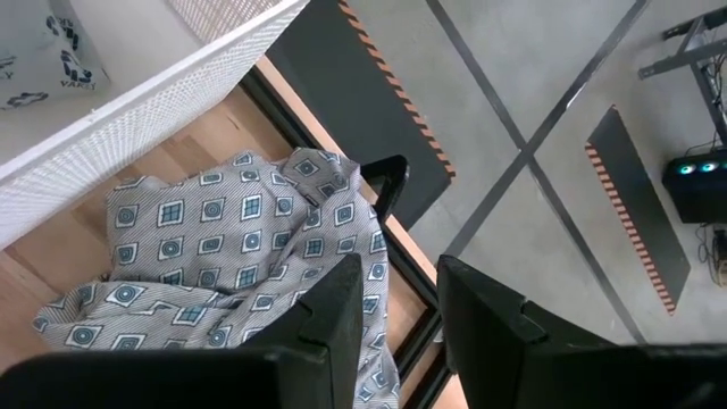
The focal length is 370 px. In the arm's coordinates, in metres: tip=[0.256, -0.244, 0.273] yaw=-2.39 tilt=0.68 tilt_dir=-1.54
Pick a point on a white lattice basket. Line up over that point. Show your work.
White lattice basket: pixel (66, 147)
Where the gripper would land: (255, 258)
Offset right in the image ≈ -0.099 m
Offset up in the image ≈ 0.042 m
Image right, in the arm's axes = (cos(yaw), sin(yaw)) = (cos(-2.39), sin(-2.39)) = (-0.731, -0.683)
Image up, in the arm's axes = (-sin(yaw), cos(yaw)) = (0.683, -0.731)
Move = offset right × image right + offset up × image up = -0.099 × (-0.731, -0.683) + 0.042 × (0.683, -0.731) = (0.101, 0.037) m
Target = tip + move = (0.256, -0.244) + (0.101, 0.037) = (0.357, -0.207) m
Length of the move = √(0.101² + 0.037²) = 0.108 m
Already lined up (within 0.02 m)? 0.108 ≥ 0.02, so no
